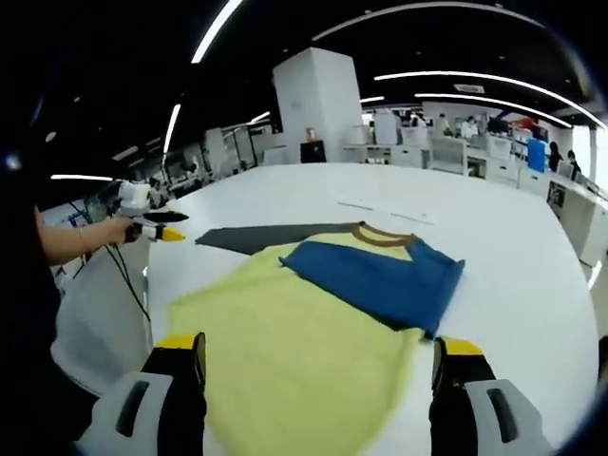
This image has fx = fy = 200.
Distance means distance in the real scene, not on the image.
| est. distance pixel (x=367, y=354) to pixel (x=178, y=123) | 593.6 cm. |
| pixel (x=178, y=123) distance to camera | 359.7 cm. |
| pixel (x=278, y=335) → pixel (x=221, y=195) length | 106.2 cm. |
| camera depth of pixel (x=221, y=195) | 107.1 cm. |
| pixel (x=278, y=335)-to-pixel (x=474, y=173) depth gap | 137.5 cm. |
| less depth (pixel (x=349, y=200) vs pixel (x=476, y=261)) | Pixel (x=476, y=261). |
